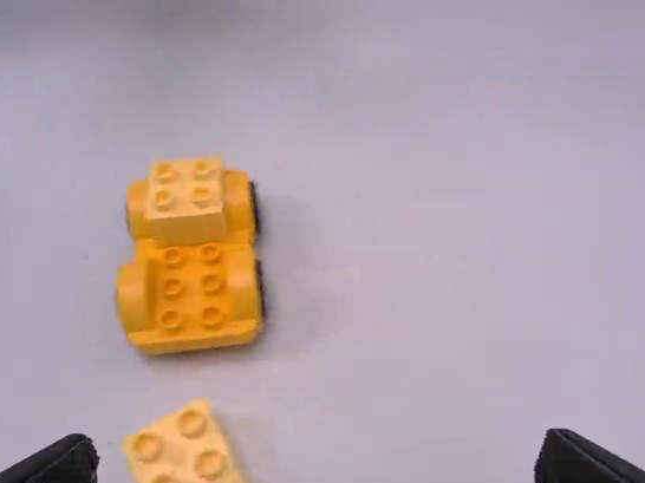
The horizontal offset in the image from the tool tip to the car seen at (191, 289) is 5.3 cm to the left.
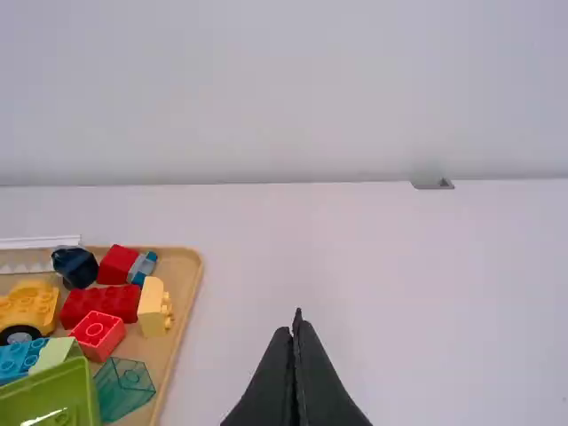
The horizontal offset in the image from the tool tip to the wooden tray seen at (190, 267) is 11.5 cm to the left.
